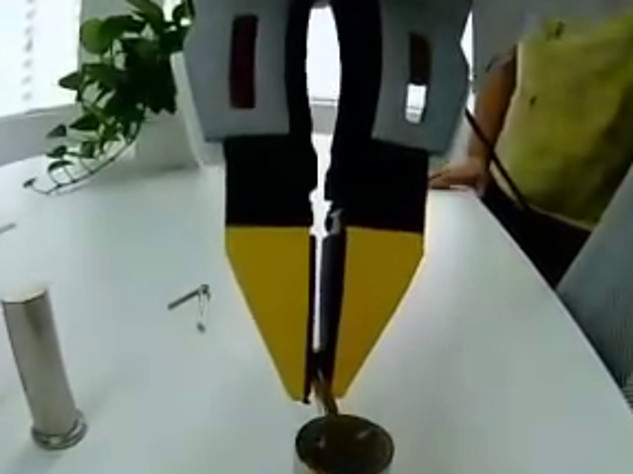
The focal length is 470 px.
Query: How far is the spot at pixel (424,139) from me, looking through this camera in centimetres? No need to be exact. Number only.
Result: 12
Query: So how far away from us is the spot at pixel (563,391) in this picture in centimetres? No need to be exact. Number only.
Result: 21
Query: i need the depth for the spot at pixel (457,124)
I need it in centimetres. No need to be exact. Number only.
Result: 12
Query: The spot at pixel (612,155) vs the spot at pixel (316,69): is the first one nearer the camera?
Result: yes
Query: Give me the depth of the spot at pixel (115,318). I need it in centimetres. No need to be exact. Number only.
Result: 26
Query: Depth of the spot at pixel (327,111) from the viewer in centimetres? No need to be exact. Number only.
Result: 242
